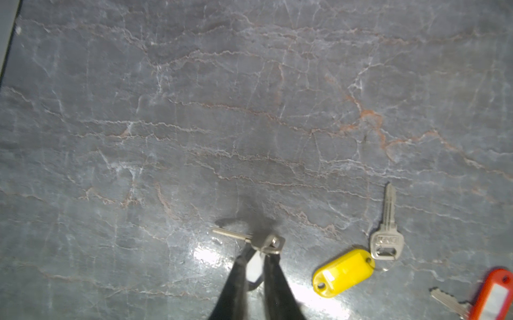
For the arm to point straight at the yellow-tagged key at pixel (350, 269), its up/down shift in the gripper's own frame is 0.039 m down.
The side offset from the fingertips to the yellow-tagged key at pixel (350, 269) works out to 0.071 m right.
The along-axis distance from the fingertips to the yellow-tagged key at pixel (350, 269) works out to 0.022 m.
